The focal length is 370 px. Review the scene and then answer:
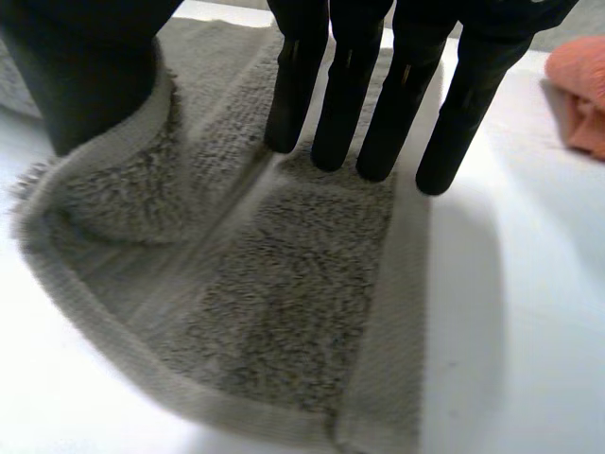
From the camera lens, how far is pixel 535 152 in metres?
0.221

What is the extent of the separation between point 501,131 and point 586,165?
0.053 meters

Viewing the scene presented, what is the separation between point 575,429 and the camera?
9.8 centimetres

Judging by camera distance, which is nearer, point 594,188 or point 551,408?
point 551,408

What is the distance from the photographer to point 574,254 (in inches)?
5.86

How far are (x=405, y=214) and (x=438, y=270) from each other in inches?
1.20

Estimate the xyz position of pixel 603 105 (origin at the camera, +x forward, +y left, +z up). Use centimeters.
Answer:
(19.1, -15.7, 6.1)

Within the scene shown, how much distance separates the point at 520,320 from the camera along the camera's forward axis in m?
0.123

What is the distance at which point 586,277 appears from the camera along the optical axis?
0.455 ft

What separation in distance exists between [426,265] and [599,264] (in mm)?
70

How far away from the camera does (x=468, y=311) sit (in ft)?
0.410

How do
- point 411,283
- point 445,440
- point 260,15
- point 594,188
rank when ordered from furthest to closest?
point 260,15 → point 594,188 → point 411,283 → point 445,440

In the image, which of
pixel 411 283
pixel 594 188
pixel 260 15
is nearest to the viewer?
pixel 411 283

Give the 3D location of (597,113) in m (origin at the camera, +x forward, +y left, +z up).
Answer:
(0.200, -0.162, 0.060)

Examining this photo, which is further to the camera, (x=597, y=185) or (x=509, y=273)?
(x=597, y=185)

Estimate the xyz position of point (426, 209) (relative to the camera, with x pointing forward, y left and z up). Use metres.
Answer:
(0.165, -0.057, 0.006)

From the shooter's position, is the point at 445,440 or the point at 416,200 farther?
the point at 416,200

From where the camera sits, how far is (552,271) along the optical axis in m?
0.141

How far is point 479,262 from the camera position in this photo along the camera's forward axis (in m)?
0.143

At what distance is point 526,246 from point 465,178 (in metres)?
0.052

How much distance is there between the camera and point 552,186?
19.0 centimetres

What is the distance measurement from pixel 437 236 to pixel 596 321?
0.192ft

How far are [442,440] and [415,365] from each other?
2.1 cm
